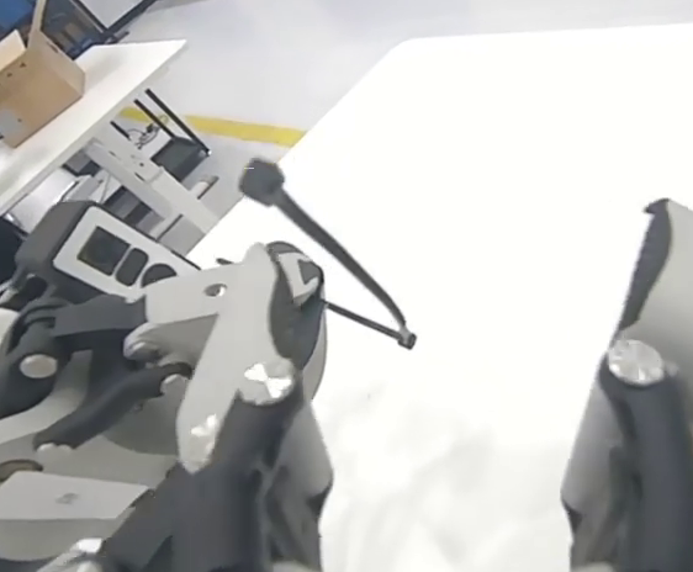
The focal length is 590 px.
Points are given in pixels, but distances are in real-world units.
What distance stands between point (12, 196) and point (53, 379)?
54.94 inches

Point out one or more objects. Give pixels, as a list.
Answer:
- held zip tie (337, 252)

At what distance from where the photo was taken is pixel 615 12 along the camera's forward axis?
1.524 m

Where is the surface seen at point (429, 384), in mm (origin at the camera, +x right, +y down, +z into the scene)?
(58, 60, 346)

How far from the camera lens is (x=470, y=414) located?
0.316m

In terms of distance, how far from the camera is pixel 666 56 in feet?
1.276

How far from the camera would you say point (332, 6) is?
9.288ft

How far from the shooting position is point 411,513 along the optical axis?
11.97 inches

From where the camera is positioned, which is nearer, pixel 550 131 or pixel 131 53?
pixel 550 131

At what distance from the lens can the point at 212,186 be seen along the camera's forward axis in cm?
236.8

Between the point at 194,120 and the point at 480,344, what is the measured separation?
9.450ft

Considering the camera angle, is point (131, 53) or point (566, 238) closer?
point (566, 238)

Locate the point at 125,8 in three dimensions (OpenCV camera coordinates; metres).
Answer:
(-1.932, -2.583, 5.431)

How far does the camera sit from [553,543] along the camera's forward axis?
0.819 feet

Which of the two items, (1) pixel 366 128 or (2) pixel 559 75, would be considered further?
(1) pixel 366 128

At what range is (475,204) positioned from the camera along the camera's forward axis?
41.8 cm

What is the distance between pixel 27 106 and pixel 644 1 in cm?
177.0

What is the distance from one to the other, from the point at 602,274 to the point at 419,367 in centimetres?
12.9
